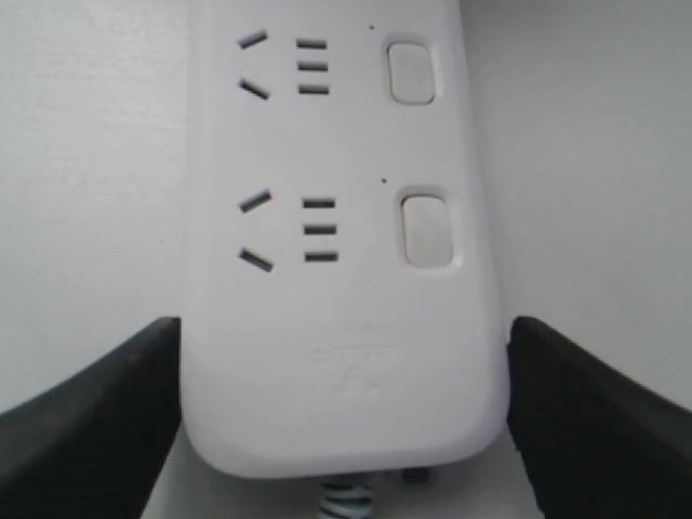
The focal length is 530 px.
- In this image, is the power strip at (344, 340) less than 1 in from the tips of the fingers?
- Yes
